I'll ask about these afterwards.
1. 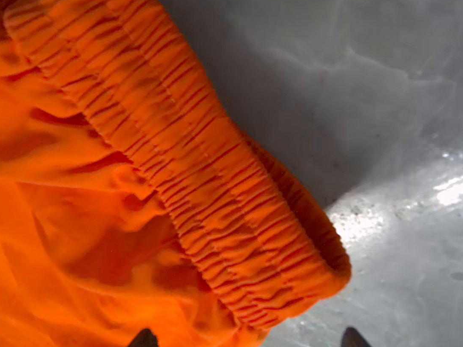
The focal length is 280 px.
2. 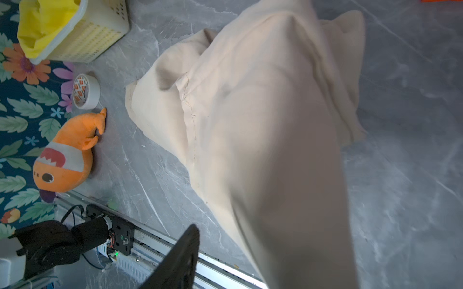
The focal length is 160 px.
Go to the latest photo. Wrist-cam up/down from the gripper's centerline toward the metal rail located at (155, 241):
down
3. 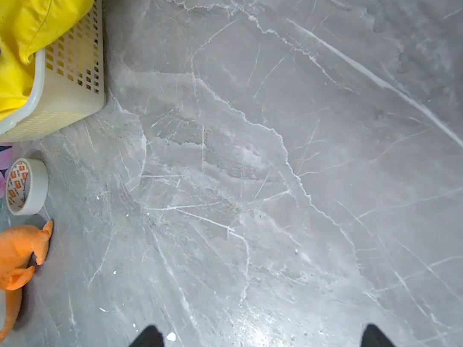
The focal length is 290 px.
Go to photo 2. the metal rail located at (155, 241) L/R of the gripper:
left
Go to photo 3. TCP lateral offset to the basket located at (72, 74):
23 cm left
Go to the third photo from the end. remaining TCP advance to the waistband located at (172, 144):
4 cm
